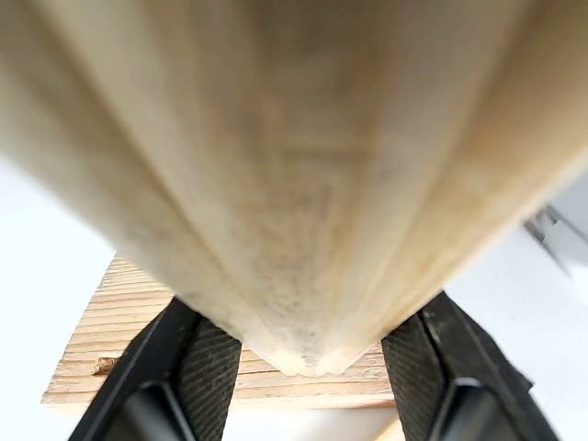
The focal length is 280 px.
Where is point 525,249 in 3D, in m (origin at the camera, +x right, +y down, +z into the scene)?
(0.196, 0.010, 0.245)

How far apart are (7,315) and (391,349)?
379 millimetres

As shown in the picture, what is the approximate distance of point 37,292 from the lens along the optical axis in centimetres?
28.9

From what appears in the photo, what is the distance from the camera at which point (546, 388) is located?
173mm

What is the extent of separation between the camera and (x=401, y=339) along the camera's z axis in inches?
2.78

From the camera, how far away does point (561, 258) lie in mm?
232

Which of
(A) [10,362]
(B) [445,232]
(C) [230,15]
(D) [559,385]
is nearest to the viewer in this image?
(C) [230,15]

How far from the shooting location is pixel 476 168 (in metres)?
0.040

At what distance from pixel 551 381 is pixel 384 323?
187mm

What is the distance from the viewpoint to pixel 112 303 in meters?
0.225

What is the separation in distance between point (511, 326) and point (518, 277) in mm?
49

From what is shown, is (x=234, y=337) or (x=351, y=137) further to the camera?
(x=234, y=337)

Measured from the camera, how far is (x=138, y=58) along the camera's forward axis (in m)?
0.031

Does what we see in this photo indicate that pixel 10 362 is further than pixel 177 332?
Yes

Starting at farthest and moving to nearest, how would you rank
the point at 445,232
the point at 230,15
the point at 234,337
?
the point at 234,337
the point at 445,232
the point at 230,15

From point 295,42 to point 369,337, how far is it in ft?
0.227

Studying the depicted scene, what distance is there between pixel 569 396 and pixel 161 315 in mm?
236

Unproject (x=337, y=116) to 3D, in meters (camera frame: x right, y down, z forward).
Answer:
(0.004, -0.015, 0.034)

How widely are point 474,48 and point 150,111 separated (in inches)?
1.51

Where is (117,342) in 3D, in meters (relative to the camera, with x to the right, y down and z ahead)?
(-0.135, 0.076, 0.203)

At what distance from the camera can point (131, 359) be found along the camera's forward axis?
5.7 cm

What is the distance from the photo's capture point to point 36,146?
0.039 metres

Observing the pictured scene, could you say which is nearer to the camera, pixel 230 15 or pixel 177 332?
pixel 230 15
